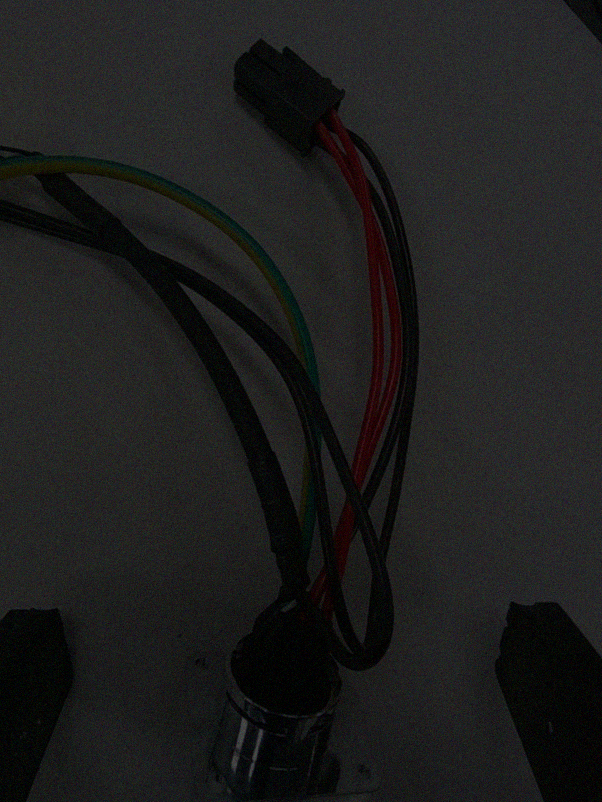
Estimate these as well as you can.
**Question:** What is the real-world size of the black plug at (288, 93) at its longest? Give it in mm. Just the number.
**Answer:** 26

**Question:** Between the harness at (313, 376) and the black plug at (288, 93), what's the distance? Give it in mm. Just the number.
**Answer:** 70

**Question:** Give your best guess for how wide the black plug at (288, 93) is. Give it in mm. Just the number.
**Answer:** 16

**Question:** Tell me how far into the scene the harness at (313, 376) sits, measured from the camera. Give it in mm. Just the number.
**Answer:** 111

